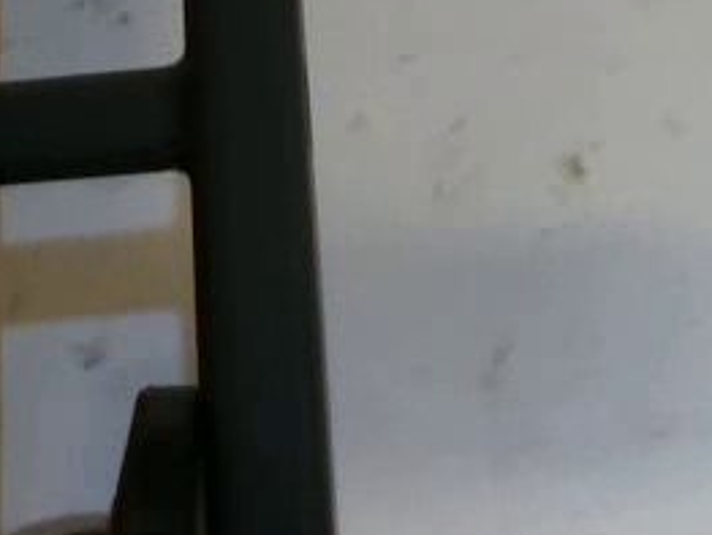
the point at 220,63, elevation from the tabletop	8.0cm
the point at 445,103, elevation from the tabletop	0.0cm
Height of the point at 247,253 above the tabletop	8.0cm
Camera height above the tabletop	25.5cm
